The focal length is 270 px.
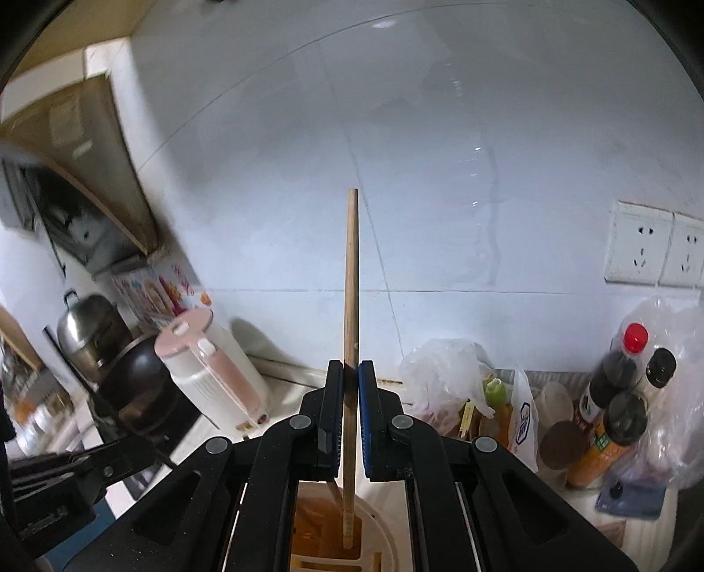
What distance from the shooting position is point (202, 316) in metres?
0.410

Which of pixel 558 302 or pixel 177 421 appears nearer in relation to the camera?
pixel 558 302

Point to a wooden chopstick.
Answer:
(351, 264)

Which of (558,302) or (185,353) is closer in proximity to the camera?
(558,302)

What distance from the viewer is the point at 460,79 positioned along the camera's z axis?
0.154m

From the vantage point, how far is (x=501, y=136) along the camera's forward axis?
171 mm

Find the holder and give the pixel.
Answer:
[320, 525]

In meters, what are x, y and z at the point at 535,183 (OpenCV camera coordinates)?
(0.163, -0.100, 0.182)

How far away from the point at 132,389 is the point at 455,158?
2.814 feet

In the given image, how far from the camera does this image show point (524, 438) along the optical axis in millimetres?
190

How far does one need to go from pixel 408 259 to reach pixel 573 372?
28.6 centimetres

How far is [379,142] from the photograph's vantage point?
0.719ft

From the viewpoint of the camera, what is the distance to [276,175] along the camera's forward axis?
0.282 m

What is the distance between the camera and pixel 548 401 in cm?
25.2

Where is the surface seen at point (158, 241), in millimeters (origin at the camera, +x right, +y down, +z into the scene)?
(-386, -112, 441)

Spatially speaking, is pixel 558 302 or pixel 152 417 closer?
pixel 558 302

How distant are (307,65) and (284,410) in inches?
21.44

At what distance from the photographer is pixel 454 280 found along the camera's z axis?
10.93 inches

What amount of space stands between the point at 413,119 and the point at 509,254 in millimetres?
157
